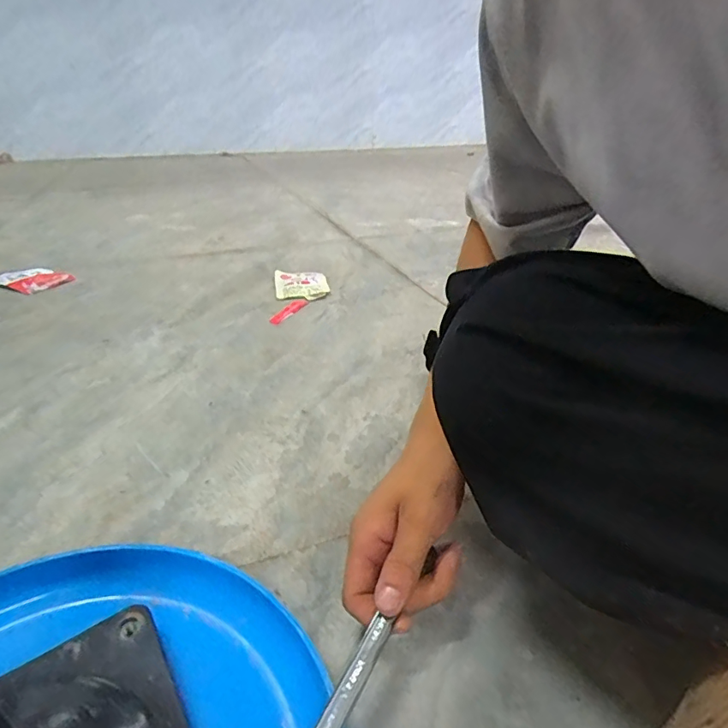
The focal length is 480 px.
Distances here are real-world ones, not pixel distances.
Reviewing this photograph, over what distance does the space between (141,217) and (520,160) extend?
4.047ft

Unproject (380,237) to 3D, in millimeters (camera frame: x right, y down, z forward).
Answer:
(39, -293, 1103)

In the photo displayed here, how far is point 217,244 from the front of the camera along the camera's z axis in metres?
1.057

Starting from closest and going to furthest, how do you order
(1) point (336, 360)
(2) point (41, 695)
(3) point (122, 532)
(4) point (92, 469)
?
1. (2) point (41, 695)
2. (3) point (122, 532)
3. (4) point (92, 469)
4. (1) point (336, 360)

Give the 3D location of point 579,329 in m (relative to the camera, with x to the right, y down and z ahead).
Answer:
(0.101, -0.016, 0.224)

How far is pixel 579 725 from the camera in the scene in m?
0.251

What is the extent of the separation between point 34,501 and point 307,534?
230mm

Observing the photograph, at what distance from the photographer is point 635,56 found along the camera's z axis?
178 mm

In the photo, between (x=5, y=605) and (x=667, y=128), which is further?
(x=5, y=605)

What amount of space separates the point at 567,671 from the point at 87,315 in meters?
0.730

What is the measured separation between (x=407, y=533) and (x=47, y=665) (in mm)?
204

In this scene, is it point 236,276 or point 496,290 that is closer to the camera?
point 496,290

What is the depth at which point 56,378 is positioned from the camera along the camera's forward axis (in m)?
0.556

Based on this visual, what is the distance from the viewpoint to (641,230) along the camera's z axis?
8.00 inches

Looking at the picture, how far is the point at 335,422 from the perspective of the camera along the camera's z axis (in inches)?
18.82

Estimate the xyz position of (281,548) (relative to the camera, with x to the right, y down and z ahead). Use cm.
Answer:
(-6.1, 13.5, 34.9)

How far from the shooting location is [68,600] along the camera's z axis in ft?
0.980

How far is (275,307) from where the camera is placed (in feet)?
2.426

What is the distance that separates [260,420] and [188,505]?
11.8 cm

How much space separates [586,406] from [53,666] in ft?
1.000

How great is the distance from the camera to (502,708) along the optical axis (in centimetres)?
25.7

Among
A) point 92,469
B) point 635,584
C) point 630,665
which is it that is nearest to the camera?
point 635,584
